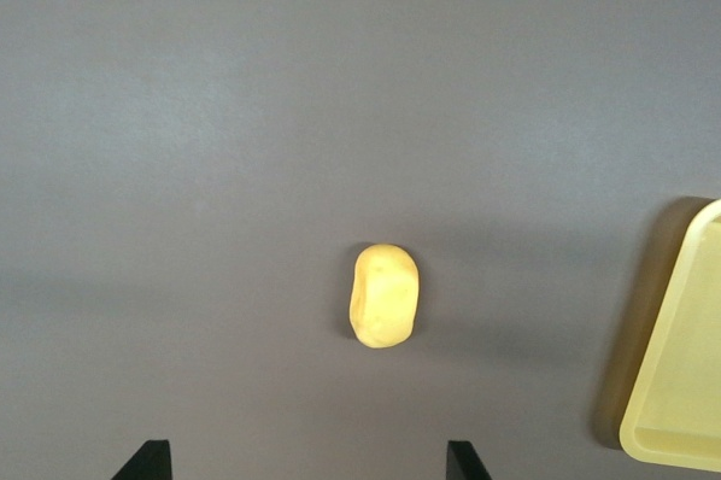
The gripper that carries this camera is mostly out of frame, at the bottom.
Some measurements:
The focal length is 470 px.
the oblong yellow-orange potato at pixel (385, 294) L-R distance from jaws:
right: 2 inches
